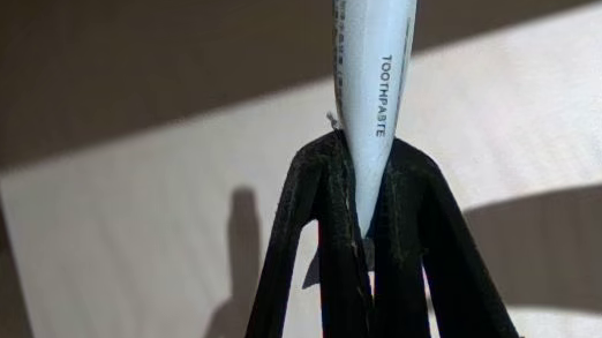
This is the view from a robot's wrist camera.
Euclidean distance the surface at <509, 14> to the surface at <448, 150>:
7.3 centimetres
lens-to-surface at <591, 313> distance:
30.8 centimetres
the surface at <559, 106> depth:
33.3 centimetres
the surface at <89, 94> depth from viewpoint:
32.4 centimetres
